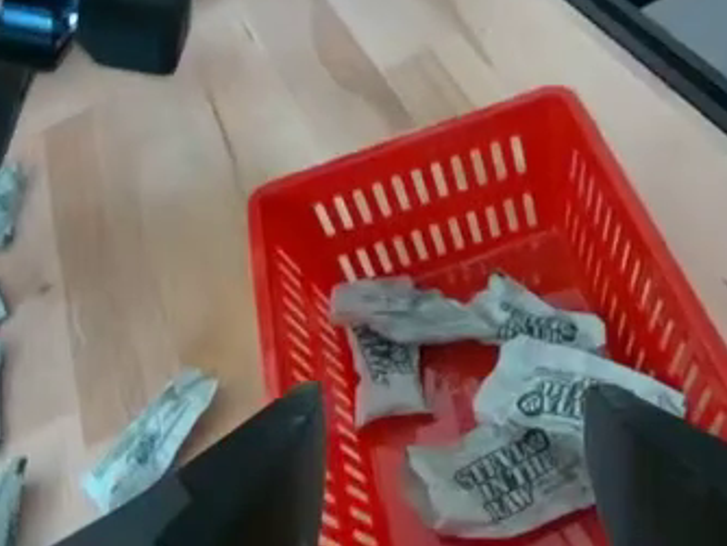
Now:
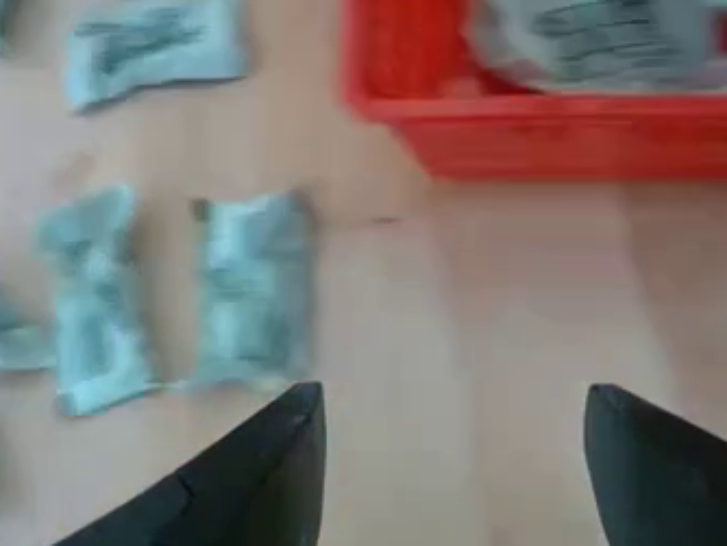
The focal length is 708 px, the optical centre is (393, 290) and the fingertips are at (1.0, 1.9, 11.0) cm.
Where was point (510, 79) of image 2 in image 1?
[449, 533]
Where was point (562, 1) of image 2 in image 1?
[470, 456]
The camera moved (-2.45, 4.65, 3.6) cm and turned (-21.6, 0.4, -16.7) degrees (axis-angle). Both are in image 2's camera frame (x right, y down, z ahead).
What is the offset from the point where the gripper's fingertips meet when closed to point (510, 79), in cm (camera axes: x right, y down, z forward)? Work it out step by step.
Same point in image 1: (449, 533)
Lens distortion: small
With the camera's turn undone = (449, 533) rotated by (21.6, -0.4, 16.7) degrees = (411, 265)
Parallax in y = 265 - 79 = 186 px
Pixels from centre = 265 - 290 = -25 px
Depth = (focal length * move down - pixels from centre * move ahead) / parallax = (708 * 4.65 - (-25) * 3.6) / 186 = (3292.2 - (-90)) / 186 = 3382.2 / 186 = 18.2 cm
Right of the camera = (x - centre x) * depth / focal length = (510 - 393) * 18.2 / 708 = 3.0 cm
Down from the camera = (y - centre y) * depth / focal length = (79 - 290) * 18.2 / 708 = -5.4 cm
Offset = (right, down, depth) - fingertips = (3.0, -5.4, 18.2) - (1.0, 1.9, 11.0) = (2.0, -7.3, 7.2) cm
Is that point where the fingertips would close? no
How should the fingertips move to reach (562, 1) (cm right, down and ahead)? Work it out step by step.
Same point in image 1: (470, 456)
Lens distortion: small
With the camera's turn undone = (470, 456) rotated by (21.6, -0.4, 16.7) degrees = (452, 203)
Parallax in y = 203 - 1 = 202 px
Pixels from centre = 203 - 290 = -87 px
Depth = (focal length * move down - pixels from centre * move ahead) / parallax = (708 * 4.65 - (-87) * 3.6) / 202 = (3292.2 - (-313.2)) / 202 = 3605.4 / 202 = 17.8 cm
Right of the camera = (x - centre x) * depth / focal length = (562 - 393) * 17.8 / 708 = 4.2 cm
Down from the camera = (y - centre y) * depth / focal length = (1 - 290) * 17.8 / 708 = -7.3 cm
Offset = (right, down, depth) - fingertips = (4.2, -7.3, 17.8) - (1.0, 1.9, 11.0) = (3.2, -9.2, 6.8) cm
Is that point where the fingertips would close? no
